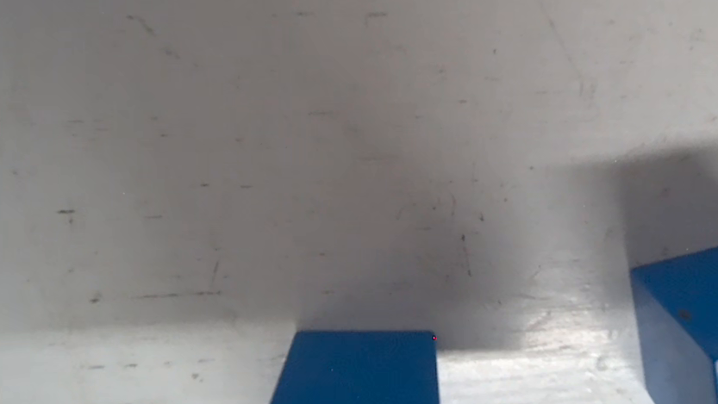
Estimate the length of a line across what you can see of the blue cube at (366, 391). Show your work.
True span ~ 3.0 cm
Opposite edges: (275, 390), (438, 392)
Span in pixels = sqrt((438 - 275)**2 + (392 - 390)**2) = 163 px
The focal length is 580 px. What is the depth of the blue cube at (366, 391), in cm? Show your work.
Depth = focal length * true span / span in pixels = 580 * 3.0 / 163 = 10.7 cm
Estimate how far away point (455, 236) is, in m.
0.127
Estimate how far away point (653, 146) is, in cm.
12.3
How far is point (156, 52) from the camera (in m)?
0.114
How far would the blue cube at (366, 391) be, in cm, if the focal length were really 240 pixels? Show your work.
Depth = focal length * true span / span in pixels = 240 * 3.0 / 163 = 4.4 cm
